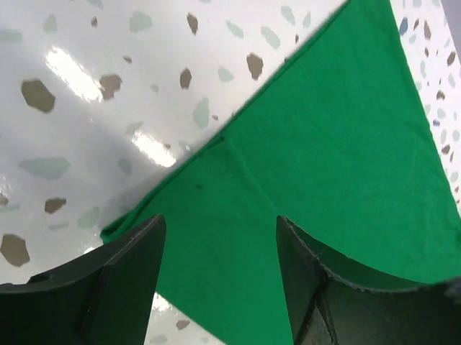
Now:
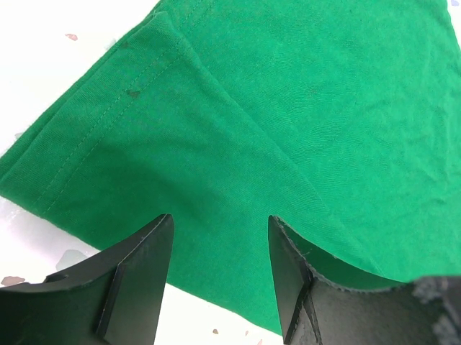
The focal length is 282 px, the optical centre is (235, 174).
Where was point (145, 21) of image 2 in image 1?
[215, 139]
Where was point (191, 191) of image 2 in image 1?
[225, 254]
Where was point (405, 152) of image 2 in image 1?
[390, 234]
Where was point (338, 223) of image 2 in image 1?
hidden
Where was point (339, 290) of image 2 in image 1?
on the gripper
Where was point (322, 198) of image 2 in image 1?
hidden
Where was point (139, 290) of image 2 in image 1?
on the gripper
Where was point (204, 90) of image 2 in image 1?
[245, 184]
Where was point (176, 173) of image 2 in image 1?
[216, 241]
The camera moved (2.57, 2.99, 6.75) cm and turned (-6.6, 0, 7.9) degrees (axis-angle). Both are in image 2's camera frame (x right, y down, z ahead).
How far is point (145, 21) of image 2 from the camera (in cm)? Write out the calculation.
In image 1: (215, 139)
Lens distortion: small
With the camera's turn undone = (215, 139) rotated by (6.6, 0, -7.9) degrees = (208, 109)
Shift in y = 109 - 21 = 88 px
Pixels from centre = 109 - 174 = -65 px
Depth = (focal length * move down - pixels from centre * move ahead) / shift = (282 * 2.99 - (-65) * 6.75) / 88 = (843.18 - (-438.75)) / 88 = 1281.93 / 88 = 14.6 cm
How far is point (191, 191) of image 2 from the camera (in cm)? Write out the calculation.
In image 1: (225, 254)
Lens distortion: small
With the camera's turn undone = (225, 254) rotated by (6.6, 0, -7.9) degrees = (234, 221)
Shift in x = 234 - 191 = 43 px
Pixels from centre = 234 - 235 = -1 px
Depth = (focal length * move right - pixels from centre * move ahead) / shift = (282 * 2.57 - (-1) * 6.75) / 43 = (724.74 - (-6.75)) / 43 = 731.49 / 43 = 17.0 cm
